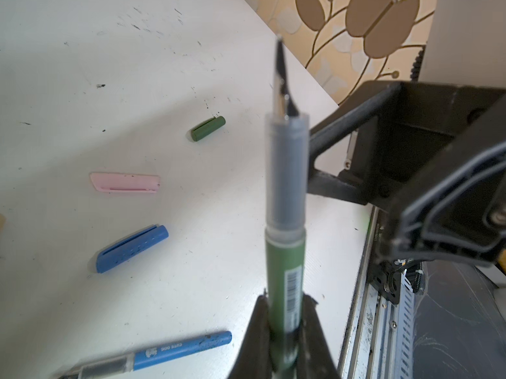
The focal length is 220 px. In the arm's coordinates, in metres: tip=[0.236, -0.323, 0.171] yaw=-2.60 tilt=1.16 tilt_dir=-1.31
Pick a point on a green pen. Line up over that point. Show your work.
Green pen: pixel (284, 315)
Going straight down, the gripper lands at: (193, 331)
Error right in the image ≈ -0.016 m (measured in the arm's xy plane; from this camera angle, the point appears right of the landing spot)
Error up in the image ≈ -0.005 m (measured in the arm's xy plane; from this camera angle, the point appears above the landing spot)
Image right, in the arm's axes = (cos(yaw), sin(yaw)) = (cos(-2.60), sin(-2.60)) = (-0.857, -0.516)
Image up, in the arm's axes = (-sin(yaw), cos(yaw)) = (0.516, -0.857)
Move = error right × image right + error up × image up = -0.016 × (-0.857, -0.516) + (-0.005) × (0.516, -0.857) = (0.011, 0.013) m
Goal = tip + move = (0.236, -0.323) + (0.011, 0.013) = (0.247, -0.310) m
Length of the move = √(0.011² + 0.013²) = 0.017 m
Lined up to begin with (within 0.02 m)? 0.017 < 0.02, so yes
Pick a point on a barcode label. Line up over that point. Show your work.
Barcode label: pixel (292, 293)
Going straight down, the gripper lands at: (193, 331)
Error right in the image ≈ -0.017 m (measured in the arm's xy plane; from this camera angle, the point appears right of the landing spot)
Error up in the image ≈ -0.001 m
Image right, in the arm's axes = (cos(yaw), sin(yaw)) = (cos(-2.60), sin(-2.60)) = (-0.857, -0.516)
Image up, in the arm's axes = (-sin(yaw), cos(yaw)) = (0.516, -0.857)
Move = error right × image right + error up × image up = -0.017 × (-0.857, -0.516) + (-0.001) × (0.516, -0.857) = (0.014, 0.010) m
Goal = tip + move = (0.236, -0.323) + (0.014, 0.010) = (0.250, -0.313) m
Length of the move = √(0.014² + 0.010²) = 0.017 m
Lined up to begin with (within 0.02 m)? 0.017 < 0.02, so yes
